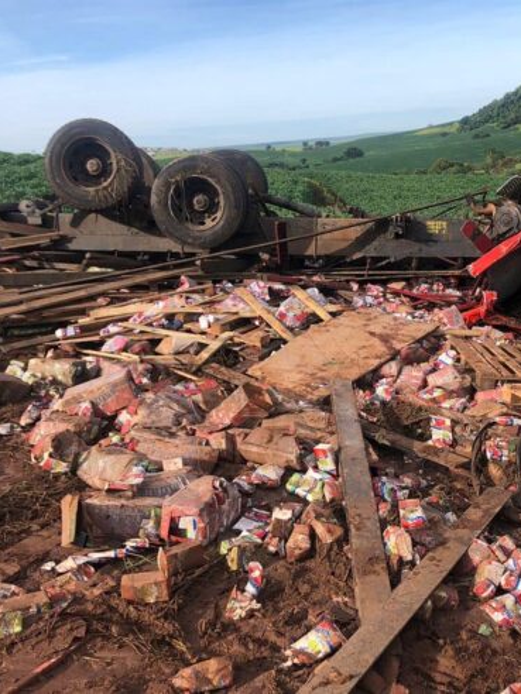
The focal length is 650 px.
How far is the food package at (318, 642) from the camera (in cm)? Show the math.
Endpoints: (287, 666), (338, 627)
True size ~ 27.3 cm
Apparent size = sqrt((338 - 287)**2 + (666 - 627)**2) = 64 px
Depth = focal length * true size / apparent size = 650 * 27.3 / 64 = 277.3 cm
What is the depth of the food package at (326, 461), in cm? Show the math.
Endpoints: (325, 443), (325, 473)
True size ~ 20.0 cm
Apparent size = 473 - 443 = 30 px
Depth = focal length * true size / apparent size = 650 * 20.0 / 30 = 433.3 cm
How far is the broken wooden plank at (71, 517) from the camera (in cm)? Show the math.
Endpoints: (70, 493), (70, 547)
True size ~ 29.7 cm
Apparent size = 547 - 493 = 54 px
Depth = focal length * true size / apparent size = 650 * 29.7 / 54 = 357.5 cm
